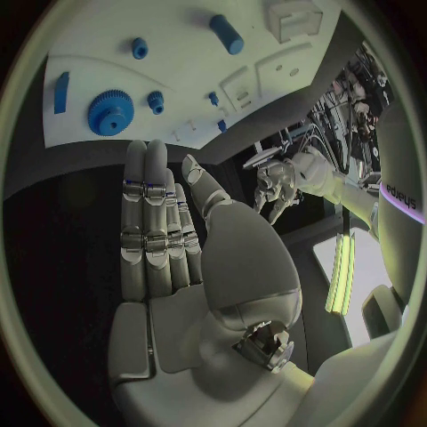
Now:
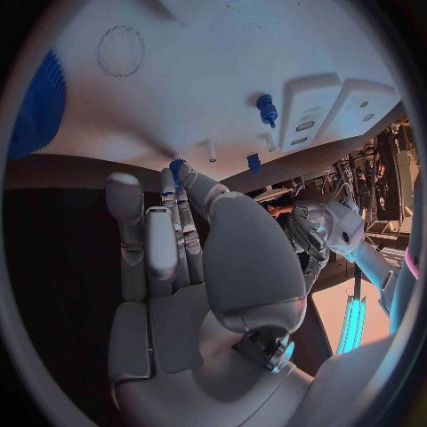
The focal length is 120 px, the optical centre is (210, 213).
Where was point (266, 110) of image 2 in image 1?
[212, 99]
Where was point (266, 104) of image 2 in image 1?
[212, 96]
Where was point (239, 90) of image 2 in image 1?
[198, 96]
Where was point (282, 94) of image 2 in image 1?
[220, 88]
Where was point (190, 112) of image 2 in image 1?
[180, 110]
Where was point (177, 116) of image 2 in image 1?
[174, 113]
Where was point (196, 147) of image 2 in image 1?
[184, 124]
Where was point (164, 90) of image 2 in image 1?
[169, 105]
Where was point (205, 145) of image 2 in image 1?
[189, 123]
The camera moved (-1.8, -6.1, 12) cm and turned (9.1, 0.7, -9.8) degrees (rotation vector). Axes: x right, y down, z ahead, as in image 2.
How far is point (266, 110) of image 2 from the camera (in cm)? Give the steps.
In image 1: (212, 99)
Lens distortion: too large to triangulate
Depth by eye ≈ 7.4 cm
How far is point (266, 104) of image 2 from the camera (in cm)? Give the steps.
In image 1: (212, 96)
Lens distortion: too large to triangulate
Depth by eye ≈ 7.3 cm
